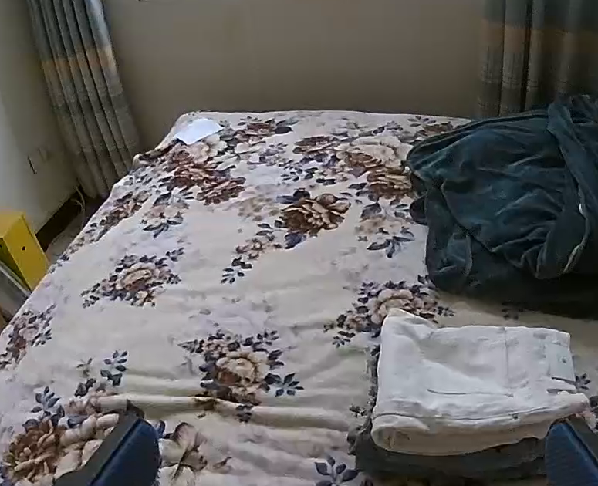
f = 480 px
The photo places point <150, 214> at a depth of 1251 mm.
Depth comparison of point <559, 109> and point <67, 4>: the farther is point <67, 4>.
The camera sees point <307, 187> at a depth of 1246 mm.
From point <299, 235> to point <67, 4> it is 1515 mm.
